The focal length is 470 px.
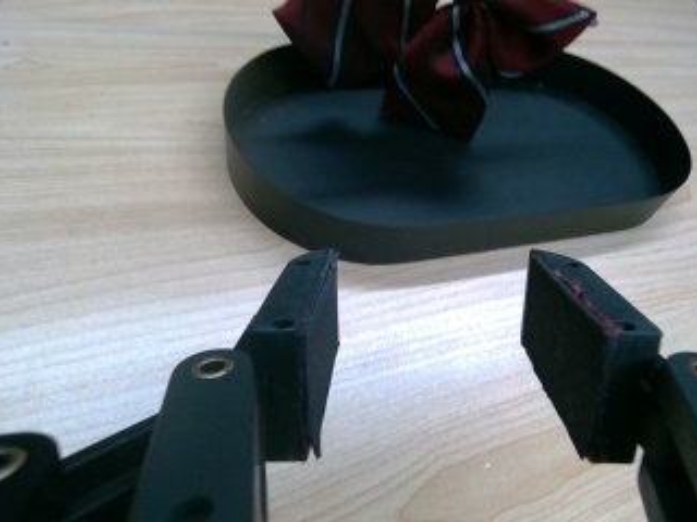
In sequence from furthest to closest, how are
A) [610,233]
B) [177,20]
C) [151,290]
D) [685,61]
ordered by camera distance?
[685,61]
[177,20]
[610,233]
[151,290]

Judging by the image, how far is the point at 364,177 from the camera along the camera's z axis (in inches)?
10.47

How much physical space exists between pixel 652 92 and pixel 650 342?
43.2cm

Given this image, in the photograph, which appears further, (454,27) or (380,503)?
(454,27)

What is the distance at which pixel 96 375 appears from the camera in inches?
7.19

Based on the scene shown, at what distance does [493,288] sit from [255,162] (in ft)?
0.467

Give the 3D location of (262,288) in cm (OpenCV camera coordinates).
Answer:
(-3.8, 1.2, 21.6)

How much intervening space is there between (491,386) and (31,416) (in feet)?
0.570

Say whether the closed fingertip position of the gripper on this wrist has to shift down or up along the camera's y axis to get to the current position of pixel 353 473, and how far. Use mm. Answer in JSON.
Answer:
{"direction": "down", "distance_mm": 70}

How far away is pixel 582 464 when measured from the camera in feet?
0.611

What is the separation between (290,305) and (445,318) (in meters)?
0.151

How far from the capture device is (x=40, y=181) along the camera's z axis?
232 mm

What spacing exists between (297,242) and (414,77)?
11.7 cm

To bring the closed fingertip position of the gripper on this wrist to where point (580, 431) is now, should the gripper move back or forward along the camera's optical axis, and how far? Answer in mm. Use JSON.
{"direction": "back", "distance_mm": 35}

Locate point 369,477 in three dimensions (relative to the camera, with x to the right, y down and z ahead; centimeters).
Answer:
(0.8, 8.0, 17.3)

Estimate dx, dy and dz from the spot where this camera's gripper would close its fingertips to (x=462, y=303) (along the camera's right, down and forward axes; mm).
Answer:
(37, 13, 114)

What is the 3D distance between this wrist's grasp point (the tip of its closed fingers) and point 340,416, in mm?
93

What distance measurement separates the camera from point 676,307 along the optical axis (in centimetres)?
24.6

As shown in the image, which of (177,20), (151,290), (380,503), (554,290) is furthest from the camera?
(177,20)

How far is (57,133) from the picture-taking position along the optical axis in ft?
0.827

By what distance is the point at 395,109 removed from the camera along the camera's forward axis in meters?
0.291

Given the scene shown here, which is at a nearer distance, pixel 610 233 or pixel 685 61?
pixel 610 233

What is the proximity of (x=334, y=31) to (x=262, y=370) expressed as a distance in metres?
0.213

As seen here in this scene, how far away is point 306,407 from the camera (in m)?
0.077

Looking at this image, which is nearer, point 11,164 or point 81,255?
point 81,255

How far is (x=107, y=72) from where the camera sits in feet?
0.947

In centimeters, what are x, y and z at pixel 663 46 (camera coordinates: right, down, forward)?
(32.8, -22.4, 46.3)
